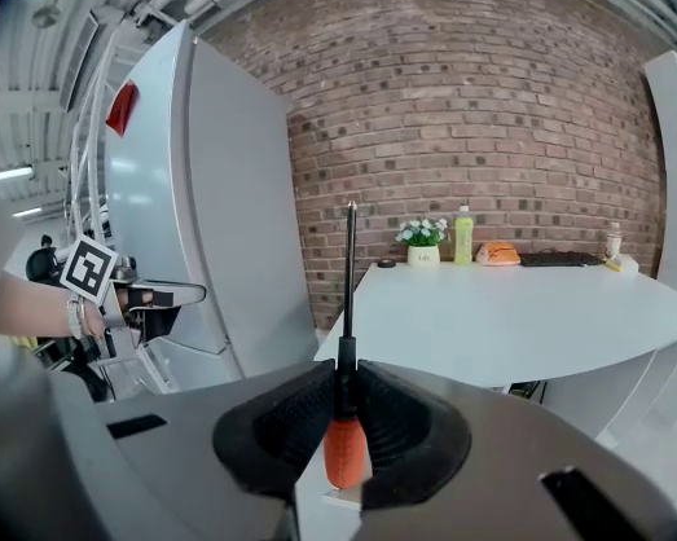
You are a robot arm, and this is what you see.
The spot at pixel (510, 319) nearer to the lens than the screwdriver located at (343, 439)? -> No
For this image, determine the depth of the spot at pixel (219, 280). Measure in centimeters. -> 43.8 centimeters
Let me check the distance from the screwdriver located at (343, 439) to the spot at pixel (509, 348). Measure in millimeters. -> 319 millimeters
